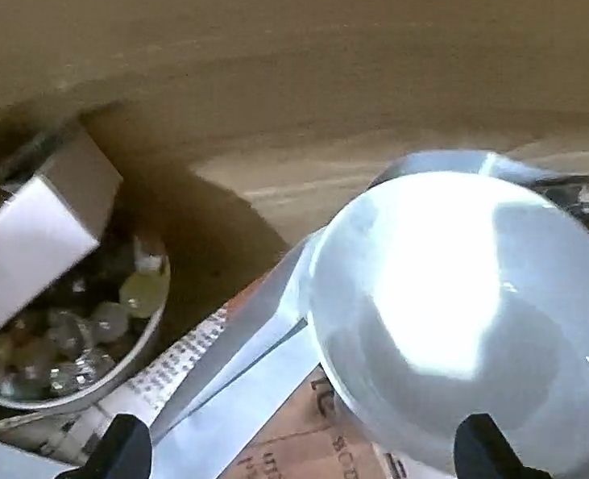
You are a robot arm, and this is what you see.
If I'm looking through this camera, how far away is the spot at x=569, y=179? Answer in inches. Answer in JSON.
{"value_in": 12}

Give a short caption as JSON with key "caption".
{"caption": "A shiny white bowl on printed paper beside a container of glassy beads"}

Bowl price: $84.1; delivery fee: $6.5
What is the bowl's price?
The bowl's price is $84.1.

Of the white bowl at pixel x=474, y=326 and the white box at pixel x=31, y=244, which is a longer way from the camera? Answer in JSON.
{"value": "white bowl"}

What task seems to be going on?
Reaching for a bowl

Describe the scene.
A glossy white bowl sits on the right, reflecting bright light, with printed paper and pale strips beneath it. On the left, a white box rests over a round container of clear, glassy balls. A plain brown surface fills the background, and dark gripper tips show at the bottom edge.

